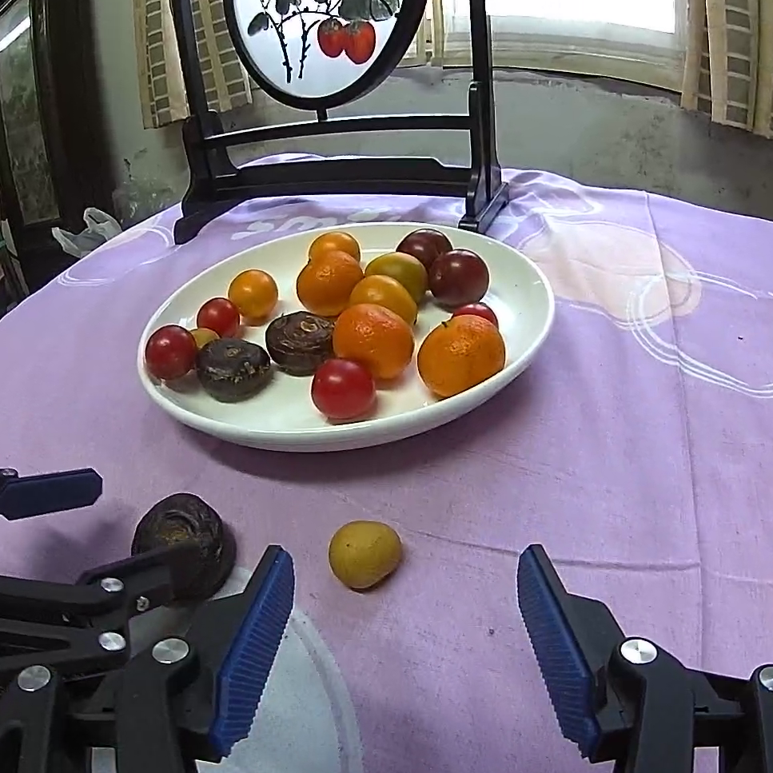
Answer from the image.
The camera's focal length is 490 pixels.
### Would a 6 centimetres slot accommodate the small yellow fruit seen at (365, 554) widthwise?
Yes

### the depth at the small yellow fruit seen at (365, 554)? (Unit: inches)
About 6.9 inches

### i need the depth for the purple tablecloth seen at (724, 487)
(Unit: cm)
About 19.9 centimetres

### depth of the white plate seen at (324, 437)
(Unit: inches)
About 7.8 inches

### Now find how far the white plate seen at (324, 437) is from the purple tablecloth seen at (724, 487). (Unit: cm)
About 18.6 centimetres

